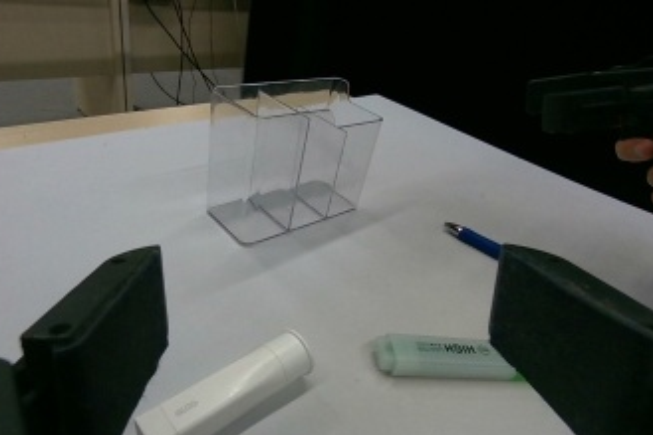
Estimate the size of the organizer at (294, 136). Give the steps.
Physical size ≈ 13.4 cm
Edges: (209, 160), (370, 160)
Apparent size = 370 - 209 = 161 px
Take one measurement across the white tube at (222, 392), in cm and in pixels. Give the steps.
Physical size ≈ 2.2 cm
Edges: (213, 376), (236, 417)
Apparent size = sqrt((236 - 213)^2 + (417 - 376)^2) = 47 px
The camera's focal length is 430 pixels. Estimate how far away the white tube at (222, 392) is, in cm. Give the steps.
Depth = focal length * physical size / apparent size = 430 * 2.2 / 47 = 20.1 cm
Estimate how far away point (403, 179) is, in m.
0.465
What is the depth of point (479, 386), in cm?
25.2
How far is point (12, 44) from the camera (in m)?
1.360
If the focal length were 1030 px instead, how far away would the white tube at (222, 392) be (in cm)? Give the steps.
Depth = focal length * physical size / apparent size = 1030 * 2.2 / 47 = 48.2 cm
